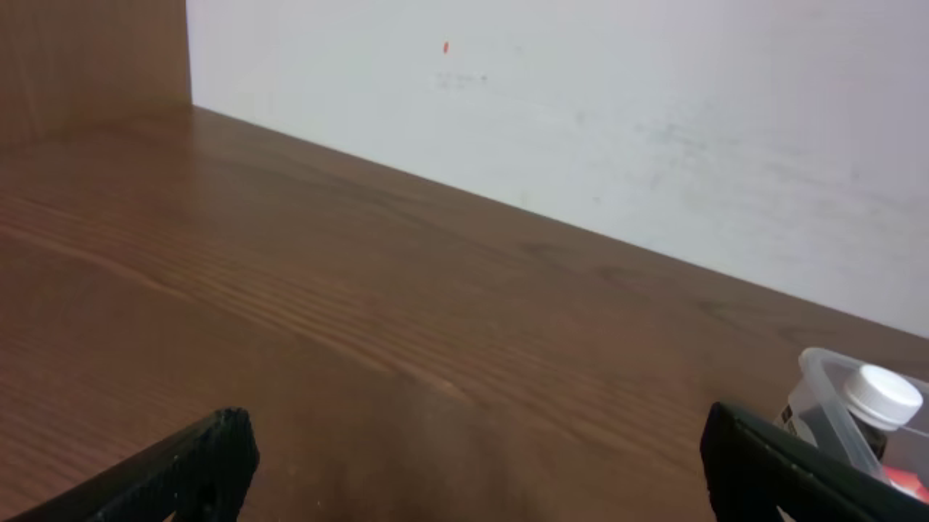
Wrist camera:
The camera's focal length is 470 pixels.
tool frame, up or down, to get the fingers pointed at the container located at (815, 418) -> Down
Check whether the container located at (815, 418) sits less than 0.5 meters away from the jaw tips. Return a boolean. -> True
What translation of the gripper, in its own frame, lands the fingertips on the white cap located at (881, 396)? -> 0.218 meters right, 0.099 meters down and 0.119 meters forward
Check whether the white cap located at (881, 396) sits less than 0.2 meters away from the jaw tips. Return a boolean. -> False
